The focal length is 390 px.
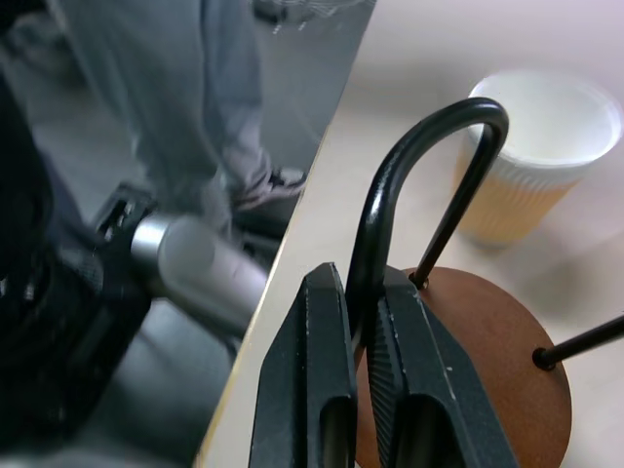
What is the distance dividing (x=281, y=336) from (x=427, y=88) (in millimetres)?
322

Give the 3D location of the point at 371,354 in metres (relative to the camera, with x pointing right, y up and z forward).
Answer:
(0.014, -0.025, 0.081)

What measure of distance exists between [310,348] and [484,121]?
0.211 ft

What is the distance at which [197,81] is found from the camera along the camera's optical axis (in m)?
0.654

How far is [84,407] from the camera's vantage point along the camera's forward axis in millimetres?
331

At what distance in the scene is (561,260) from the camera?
0.793 ft

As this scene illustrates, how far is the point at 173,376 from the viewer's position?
896 millimetres

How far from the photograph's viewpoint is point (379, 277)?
7.8cm

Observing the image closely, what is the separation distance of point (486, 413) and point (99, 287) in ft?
1.120

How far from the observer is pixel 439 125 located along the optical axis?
0.268 ft

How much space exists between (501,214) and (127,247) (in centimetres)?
33.8

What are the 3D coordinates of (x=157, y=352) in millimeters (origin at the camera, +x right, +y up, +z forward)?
(-363, -289, 930)

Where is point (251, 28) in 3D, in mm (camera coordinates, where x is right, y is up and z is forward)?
(-109, 400, 745)

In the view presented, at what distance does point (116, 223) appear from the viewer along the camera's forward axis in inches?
43.67

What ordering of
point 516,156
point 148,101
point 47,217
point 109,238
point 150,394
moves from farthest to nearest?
point 150,394, point 148,101, point 109,238, point 47,217, point 516,156

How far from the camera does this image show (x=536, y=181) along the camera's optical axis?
7.50 inches

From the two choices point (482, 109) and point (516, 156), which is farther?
point (516, 156)

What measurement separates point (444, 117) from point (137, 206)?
113.0cm

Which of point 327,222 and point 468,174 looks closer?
point 468,174

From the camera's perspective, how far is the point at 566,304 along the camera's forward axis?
22.5 centimetres

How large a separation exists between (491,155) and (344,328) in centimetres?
6.5

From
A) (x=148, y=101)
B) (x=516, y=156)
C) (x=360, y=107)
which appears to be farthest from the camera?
(x=148, y=101)

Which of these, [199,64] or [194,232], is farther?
[199,64]
